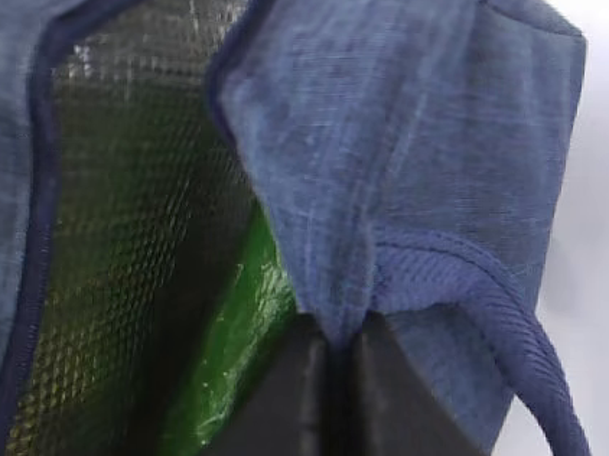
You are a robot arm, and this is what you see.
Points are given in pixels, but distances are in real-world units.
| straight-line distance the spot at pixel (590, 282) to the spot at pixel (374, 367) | 0.20 meters |
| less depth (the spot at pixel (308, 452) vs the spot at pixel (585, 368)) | the spot at pixel (308, 452) |
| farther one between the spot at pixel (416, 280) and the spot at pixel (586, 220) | the spot at pixel (586, 220) |
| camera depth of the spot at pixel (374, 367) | 0.10 meters |
